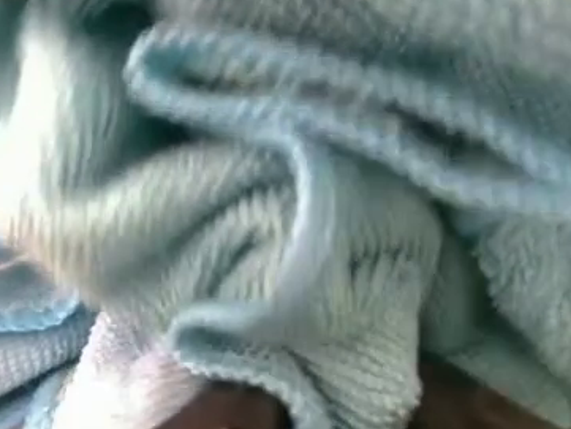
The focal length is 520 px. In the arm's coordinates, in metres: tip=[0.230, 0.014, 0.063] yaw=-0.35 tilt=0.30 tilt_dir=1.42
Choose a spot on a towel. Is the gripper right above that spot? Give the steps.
Towel: at (301, 152)
Spot straight below the gripper: (333, 332)
Gap right in the picture ~ -0.006 m
Gap up in the picture ~ 0.035 m
Picture right, in the arm's axes = (cos(yaw), sin(yaw)) = (cos(-0.35), sin(-0.35)) = (0.939, -0.343)
Picture up, in the arm's axes = (-sin(yaw), cos(yaw)) = (0.343, 0.939)
Move = gap right * picture right + gap up * picture up = -0.006 * (0.939, -0.343) + 0.035 * (0.343, 0.939) = (0.006, 0.035) m
New position = tip + move = (0.230, 0.014) + (0.006, 0.035) = (0.236, 0.049) m
Length of the move = sqrt(0.006**2 + 0.035**2) = 0.036 m
Lined up (within 0.02 m)? 0.036 >= 0.02, so no
